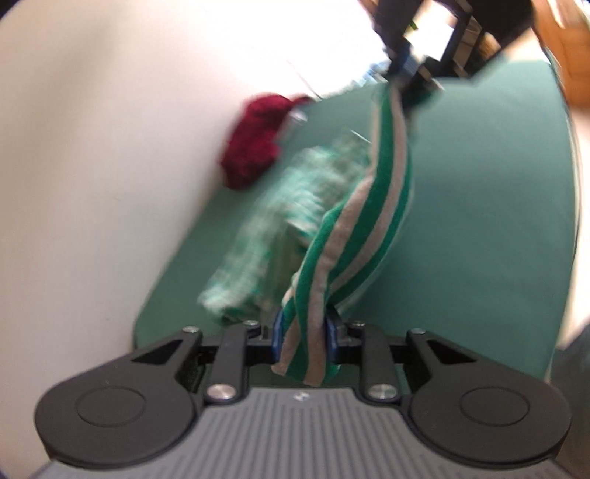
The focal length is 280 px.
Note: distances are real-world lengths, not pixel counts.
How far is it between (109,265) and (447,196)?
2.445ft

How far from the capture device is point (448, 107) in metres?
0.301

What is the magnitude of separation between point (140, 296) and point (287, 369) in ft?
2.237

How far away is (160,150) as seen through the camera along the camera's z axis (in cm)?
63.3

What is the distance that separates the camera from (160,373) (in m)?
0.061

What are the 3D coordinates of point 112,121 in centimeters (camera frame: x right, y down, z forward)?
(-49.5, -32.6, 53.0)

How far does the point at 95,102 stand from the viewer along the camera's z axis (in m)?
0.483

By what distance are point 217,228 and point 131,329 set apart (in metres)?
0.408

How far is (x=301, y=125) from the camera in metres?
0.601

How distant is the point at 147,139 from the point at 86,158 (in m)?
0.179

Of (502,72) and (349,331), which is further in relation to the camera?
(502,72)

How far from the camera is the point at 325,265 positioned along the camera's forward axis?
0.130 metres

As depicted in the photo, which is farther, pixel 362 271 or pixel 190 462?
pixel 362 271

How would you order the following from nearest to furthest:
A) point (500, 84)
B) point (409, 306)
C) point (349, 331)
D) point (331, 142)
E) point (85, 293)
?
1. point (349, 331)
2. point (409, 306)
3. point (500, 84)
4. point (331, 142)
5. point (85, 293)

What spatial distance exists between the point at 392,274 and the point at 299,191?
13.5 cm

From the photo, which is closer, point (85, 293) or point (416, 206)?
point (416, 206)

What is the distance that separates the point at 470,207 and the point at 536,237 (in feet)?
0.231

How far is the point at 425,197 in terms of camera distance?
0.253 metres

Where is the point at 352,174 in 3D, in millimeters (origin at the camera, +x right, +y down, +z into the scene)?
(51, -75, 276)

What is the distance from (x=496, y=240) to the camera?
178 millimetres

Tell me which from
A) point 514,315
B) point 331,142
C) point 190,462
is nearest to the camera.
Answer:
point 190,462

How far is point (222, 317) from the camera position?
0.265 meters

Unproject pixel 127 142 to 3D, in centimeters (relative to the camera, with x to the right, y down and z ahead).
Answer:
(-45.9, -27.0, 57.0)
